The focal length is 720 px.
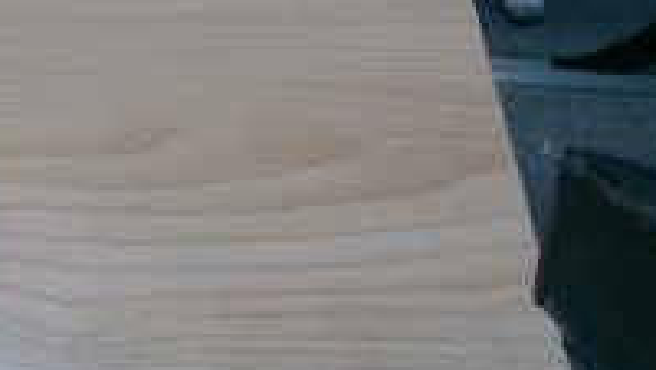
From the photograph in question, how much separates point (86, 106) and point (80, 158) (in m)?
0.03

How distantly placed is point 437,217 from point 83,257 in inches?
3.45

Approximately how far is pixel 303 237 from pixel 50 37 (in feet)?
0.42

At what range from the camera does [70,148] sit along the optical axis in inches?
7.70

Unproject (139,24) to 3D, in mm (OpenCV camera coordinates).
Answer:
(-68, -58, 249)

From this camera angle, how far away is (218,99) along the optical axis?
0.712 ft

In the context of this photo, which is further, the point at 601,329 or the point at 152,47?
the point at 152,47

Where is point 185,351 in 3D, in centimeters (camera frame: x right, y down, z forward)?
(-3.0, 3.5, 15.0)

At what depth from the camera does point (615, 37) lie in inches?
60.24

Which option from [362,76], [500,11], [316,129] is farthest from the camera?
[500,11]

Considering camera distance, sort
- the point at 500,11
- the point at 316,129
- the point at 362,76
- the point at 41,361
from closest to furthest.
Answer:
the point at 41,361, the point at 316,129, the point at 362,76, the point at 500,11

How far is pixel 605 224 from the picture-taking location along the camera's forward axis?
0.291 feet

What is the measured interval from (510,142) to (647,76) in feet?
4.43

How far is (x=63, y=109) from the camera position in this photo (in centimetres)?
20.9

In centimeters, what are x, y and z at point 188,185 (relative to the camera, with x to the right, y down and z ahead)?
(-3.7, 0.0, 18.8)

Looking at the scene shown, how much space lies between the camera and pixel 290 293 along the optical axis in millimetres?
164

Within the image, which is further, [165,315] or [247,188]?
[247,188]

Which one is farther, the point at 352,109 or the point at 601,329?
the point at 352,109

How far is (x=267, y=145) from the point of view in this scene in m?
0.20

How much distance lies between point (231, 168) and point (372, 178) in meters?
0.04

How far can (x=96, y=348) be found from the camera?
0.15m

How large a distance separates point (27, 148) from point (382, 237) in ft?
0.34

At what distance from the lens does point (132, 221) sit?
0.578 ft
